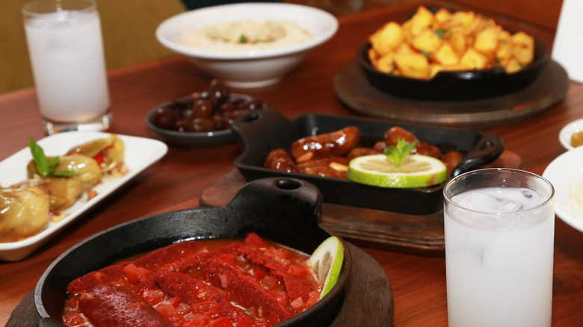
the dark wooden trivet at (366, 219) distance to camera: 24.1 inches
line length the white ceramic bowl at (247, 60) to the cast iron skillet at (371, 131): 6.9 inches
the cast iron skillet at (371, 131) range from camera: 27.6 inches
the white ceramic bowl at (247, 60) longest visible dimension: 6.0 inches
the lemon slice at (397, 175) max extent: 2.4 inches
